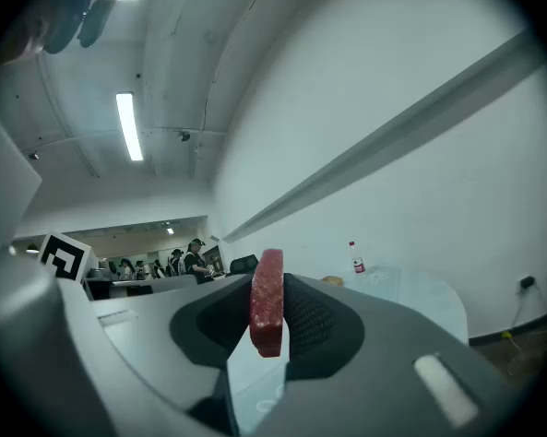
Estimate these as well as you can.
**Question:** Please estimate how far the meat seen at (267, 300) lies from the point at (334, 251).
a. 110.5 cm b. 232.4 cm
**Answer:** a.

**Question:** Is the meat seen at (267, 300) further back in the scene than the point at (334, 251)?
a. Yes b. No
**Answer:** b.

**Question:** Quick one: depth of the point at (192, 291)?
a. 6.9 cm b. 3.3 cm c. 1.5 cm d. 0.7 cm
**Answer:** a.

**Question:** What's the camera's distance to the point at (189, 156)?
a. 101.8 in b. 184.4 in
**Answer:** a.

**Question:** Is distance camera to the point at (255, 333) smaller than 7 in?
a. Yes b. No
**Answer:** a.

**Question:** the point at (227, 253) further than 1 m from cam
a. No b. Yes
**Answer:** b.

